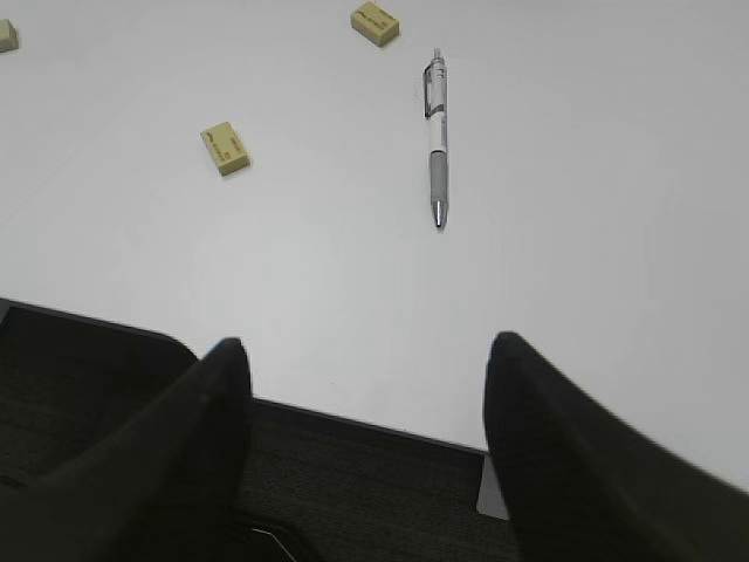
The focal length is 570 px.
I need the width of the small yellow eraser at pixel (227, 151). Approximately 2.0 centimeters
Estimate the real-world distance between the pen at pixel (435, 73) and the small yellow eraser at pixel (227, 151). Approximately 15.8 centimeters
Quick one: depth of the pen? Approximately 41.4 centimeters
